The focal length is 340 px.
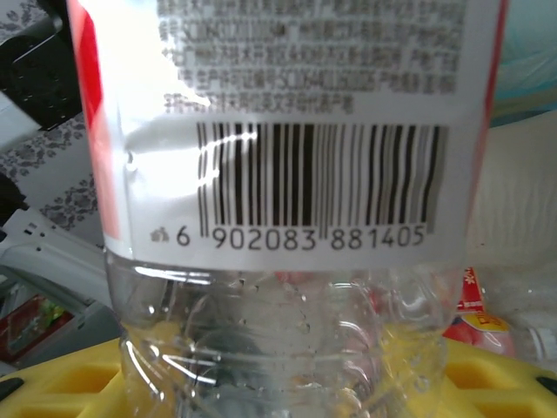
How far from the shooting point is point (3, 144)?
10.75 inches

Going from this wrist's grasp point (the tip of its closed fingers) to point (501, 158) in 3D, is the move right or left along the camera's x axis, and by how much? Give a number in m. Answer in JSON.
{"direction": "right", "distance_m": 0.197}

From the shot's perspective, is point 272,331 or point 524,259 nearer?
point 272,331

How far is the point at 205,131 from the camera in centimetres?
5.9

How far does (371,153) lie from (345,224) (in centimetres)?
1.4

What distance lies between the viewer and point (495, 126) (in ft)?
0.913

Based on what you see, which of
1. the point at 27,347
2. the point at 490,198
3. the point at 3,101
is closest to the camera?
the point at 3,101

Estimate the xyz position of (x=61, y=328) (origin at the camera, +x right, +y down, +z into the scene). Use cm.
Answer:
(-50.3, 26.8, 78.3)

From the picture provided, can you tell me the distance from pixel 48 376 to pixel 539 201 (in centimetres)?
41.1

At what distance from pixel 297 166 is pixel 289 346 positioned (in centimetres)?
3.6

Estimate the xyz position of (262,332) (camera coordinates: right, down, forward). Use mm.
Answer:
(-3, 24, 69)

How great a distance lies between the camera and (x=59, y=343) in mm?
750

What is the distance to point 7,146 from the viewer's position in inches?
10.86

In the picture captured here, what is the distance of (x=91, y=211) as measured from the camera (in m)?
0.689

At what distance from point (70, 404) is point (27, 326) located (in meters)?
0.994

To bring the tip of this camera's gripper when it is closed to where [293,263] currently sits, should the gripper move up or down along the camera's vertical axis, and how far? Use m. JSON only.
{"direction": "up", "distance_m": 0.026}

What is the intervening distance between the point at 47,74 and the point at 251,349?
248 mm

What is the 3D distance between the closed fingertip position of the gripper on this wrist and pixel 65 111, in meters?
0.244

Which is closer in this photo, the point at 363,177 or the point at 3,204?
the point at 363,177

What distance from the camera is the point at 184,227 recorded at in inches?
2.46

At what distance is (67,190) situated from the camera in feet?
2.104

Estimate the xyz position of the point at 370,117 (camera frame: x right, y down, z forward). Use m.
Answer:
(0.016, -0.017, 0.060)

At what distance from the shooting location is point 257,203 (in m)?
0.062

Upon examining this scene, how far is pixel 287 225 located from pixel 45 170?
68.6cm

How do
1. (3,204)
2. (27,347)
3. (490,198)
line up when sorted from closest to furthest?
(490,198) < (3,204) < (27,347)

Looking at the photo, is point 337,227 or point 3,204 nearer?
point 337,227

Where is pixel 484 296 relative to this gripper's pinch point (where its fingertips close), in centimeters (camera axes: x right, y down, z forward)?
(23.0, 5.9, 28.8)
